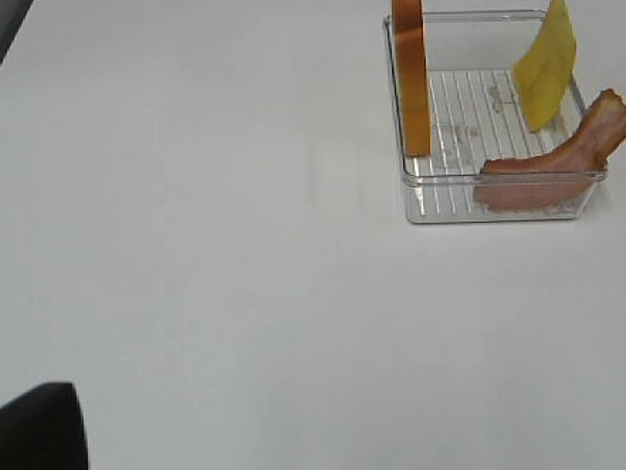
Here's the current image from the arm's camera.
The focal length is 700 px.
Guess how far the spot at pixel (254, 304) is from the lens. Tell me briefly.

0.440 m, roughly.

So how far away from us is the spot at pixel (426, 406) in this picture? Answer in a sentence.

It's 0.389 m away.

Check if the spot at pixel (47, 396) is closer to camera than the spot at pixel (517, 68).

Yes

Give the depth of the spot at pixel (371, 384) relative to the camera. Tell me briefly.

Close to 0.400 m.

